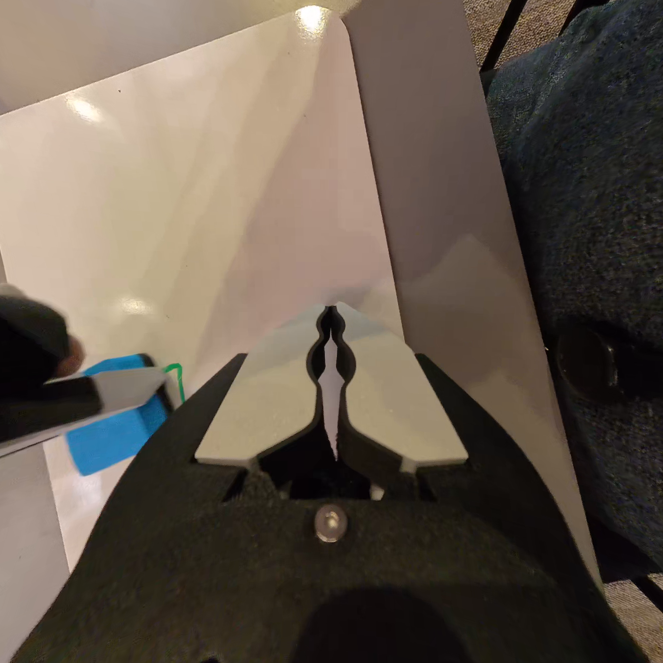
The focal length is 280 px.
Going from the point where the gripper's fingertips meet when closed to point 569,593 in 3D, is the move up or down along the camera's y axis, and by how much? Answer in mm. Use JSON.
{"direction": "down", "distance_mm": 52}

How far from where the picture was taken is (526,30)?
776mm

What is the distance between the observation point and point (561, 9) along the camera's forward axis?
76.2 cm

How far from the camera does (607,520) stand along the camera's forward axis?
0.127 m

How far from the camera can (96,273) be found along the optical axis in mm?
164

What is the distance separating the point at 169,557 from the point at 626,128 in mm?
161

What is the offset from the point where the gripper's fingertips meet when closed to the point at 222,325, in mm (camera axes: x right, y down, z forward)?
(-62, 7, 12)

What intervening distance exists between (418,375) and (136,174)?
0.185m

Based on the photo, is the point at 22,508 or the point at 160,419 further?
the point at 22,508

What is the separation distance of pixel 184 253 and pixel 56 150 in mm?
100

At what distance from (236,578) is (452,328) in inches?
5.05

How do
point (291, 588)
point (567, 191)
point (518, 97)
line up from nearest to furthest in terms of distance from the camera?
point (291, 588), point (567, 191), point (518, 97)

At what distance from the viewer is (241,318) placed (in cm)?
15.3

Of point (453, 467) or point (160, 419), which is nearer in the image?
point (453, 467)

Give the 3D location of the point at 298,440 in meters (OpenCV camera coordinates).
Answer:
(-0.008, 0.026, 0.067)

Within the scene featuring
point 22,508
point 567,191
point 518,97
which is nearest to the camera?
point 567,191

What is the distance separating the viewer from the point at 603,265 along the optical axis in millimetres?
98

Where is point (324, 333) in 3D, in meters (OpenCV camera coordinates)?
(-0.003, 0.001, 0.112)

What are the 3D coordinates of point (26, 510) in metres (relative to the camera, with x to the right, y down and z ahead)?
(-0.198, 0.116, 0.180)

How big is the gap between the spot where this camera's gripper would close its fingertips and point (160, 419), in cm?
10.7

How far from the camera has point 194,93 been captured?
14.9 cm

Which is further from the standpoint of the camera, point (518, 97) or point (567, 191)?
point (518, 97)

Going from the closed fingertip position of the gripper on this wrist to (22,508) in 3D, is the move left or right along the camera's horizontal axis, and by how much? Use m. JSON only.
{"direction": "left", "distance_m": 0.201}

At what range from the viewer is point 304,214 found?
14.6cm

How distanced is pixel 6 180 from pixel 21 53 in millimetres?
73

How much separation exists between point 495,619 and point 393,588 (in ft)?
0.046

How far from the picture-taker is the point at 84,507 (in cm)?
17.4
